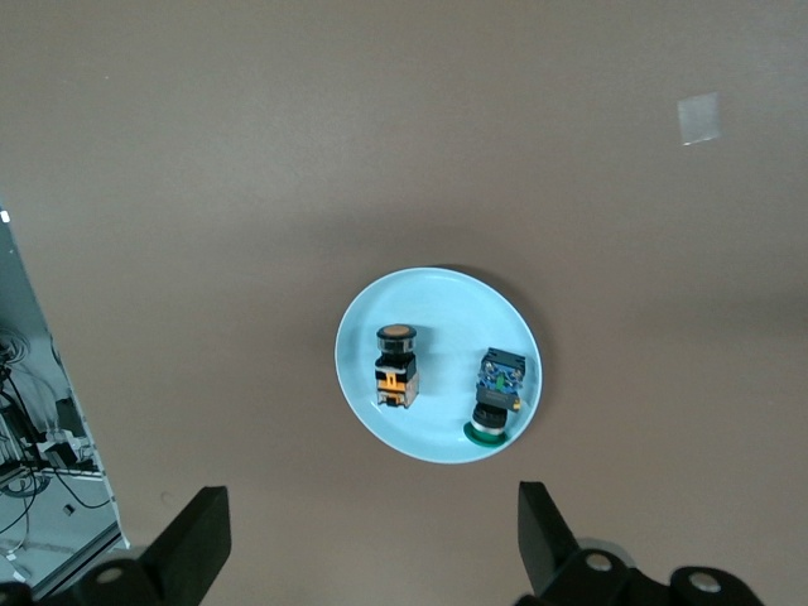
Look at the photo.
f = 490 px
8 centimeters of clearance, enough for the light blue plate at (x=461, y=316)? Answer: No.
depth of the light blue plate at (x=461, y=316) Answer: Looks like 0.420 meters.
